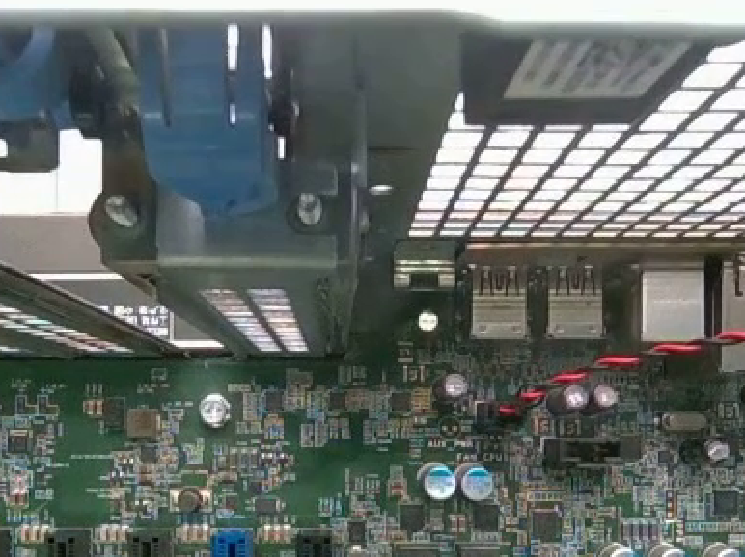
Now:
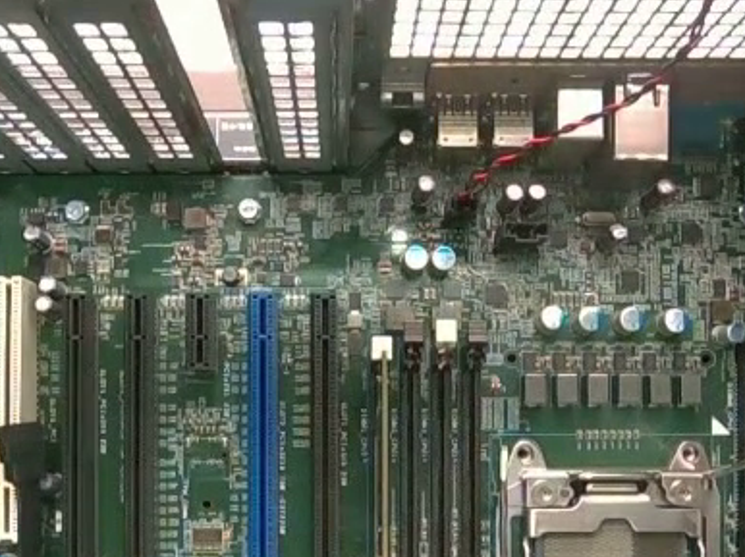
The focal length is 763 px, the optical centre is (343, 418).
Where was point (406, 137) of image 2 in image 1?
[427, 322]
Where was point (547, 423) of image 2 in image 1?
out of view
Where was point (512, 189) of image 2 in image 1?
[572, 397]
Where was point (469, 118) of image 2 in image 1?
[515, 299]
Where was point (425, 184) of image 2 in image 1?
[453, 387]
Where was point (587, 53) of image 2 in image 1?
[687, 231]
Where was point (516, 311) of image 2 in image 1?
[572, 545]
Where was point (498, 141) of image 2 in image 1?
[554, 331]
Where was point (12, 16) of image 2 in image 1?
out of view
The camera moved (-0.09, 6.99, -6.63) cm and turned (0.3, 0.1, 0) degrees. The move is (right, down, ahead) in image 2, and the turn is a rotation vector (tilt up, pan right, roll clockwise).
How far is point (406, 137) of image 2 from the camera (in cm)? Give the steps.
In image 1: (427, 322)
Lens distortion: small
Corrected for the turn = (427, 322) rotated by (-0.3, -0.1, 0) degrees = (426, 326)
Shift in y = 326 - 137 = 189 px
Pixels from centre = 326 - 418 = -92 px
Depth = (focal length * move down - pixels from centre * move ahead) / shift = (763 * 6.99 - (-92) * (-6.63)) / 189 = (5333.37 - 609.96) / 189 = 4723.41 / 189 = 25.0 cm
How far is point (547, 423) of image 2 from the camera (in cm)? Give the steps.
In image 1: out of view, so can't triangulate
Estimated depth: about 25.9 cm
